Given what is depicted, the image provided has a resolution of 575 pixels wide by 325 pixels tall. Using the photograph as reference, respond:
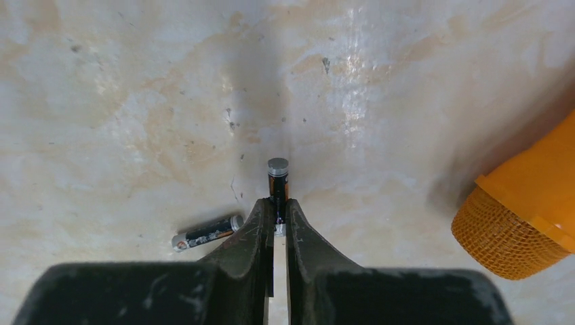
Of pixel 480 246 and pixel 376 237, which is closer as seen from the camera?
pixel 480 246

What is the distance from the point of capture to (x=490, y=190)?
13.7 centimetres

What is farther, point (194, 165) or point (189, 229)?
point (189, 229)

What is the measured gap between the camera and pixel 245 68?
0.427 feet

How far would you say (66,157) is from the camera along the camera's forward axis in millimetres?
148

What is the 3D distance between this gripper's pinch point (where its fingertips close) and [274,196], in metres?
0.011

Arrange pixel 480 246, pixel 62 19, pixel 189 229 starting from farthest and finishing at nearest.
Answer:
1. pixel 189 229
2. pixel 480 246
3. pixel 62 19

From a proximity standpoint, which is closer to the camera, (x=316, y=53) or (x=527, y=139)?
(x=316, y=53)

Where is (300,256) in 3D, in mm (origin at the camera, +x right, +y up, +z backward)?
(3, -24, -77)

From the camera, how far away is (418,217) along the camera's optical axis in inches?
6.84

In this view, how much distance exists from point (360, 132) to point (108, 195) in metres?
0.140

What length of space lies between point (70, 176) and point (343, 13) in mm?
158

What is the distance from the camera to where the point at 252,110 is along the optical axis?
0.140 metres

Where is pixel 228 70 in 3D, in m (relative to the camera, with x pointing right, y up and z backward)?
(-0.026, 0.042, -0.130)

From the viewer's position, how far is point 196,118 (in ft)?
0.461

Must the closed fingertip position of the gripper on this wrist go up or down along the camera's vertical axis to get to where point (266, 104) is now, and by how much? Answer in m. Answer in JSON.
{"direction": "up", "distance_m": 0.049}

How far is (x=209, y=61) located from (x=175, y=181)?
67 millimetres

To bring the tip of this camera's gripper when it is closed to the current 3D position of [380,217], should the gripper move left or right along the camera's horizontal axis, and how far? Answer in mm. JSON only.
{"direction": "right", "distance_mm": 58}

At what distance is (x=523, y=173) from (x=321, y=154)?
9.2 centimetres

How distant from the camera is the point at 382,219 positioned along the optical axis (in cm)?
17.4

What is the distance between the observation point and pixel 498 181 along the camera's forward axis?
0.139 meters

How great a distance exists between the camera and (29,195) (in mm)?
158

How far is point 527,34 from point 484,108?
3.4 cm

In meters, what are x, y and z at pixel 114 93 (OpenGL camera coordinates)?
(-0.079, 0.033, -0.134)

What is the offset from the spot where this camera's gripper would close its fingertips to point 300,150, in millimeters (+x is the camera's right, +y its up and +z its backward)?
(10, 28, -1)

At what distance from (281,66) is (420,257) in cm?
14.9

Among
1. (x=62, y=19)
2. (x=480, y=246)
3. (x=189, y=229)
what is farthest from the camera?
(x=189, y=229)
